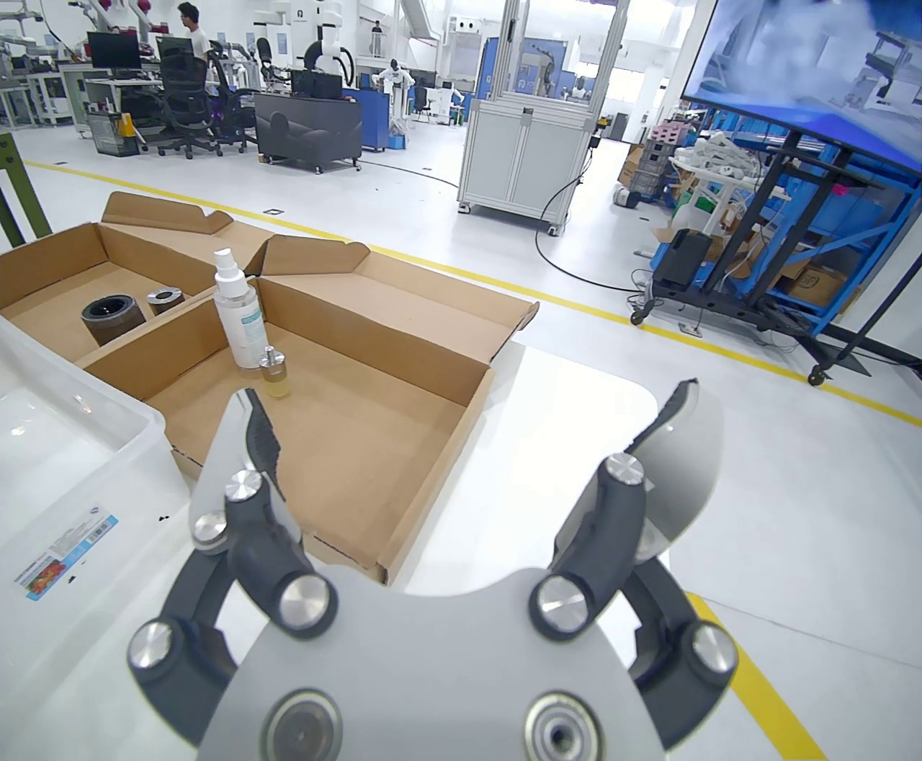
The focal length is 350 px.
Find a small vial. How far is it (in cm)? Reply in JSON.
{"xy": [274, 368], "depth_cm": 35.5}
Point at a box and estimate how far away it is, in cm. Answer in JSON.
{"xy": [389, 347], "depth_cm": 40.7}
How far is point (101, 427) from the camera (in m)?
0.30
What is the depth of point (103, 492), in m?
0.21
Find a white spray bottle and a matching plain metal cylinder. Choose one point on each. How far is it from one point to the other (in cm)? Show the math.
White spray bottle: at (235, 300), depth ≈ 34.2 cm
Matching plain metal cylinder: at (106, 318), depth ≈ 33.7 cm
Offset in the image plane ≈ 13.8 cm
Depth offset = 34.2 − 33.7 = 0.5 cm
Total distance = √(offset in the image plane² + depth offset²) = √(13.8² + 0.5²) = 13.8 cm
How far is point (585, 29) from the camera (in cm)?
302.0
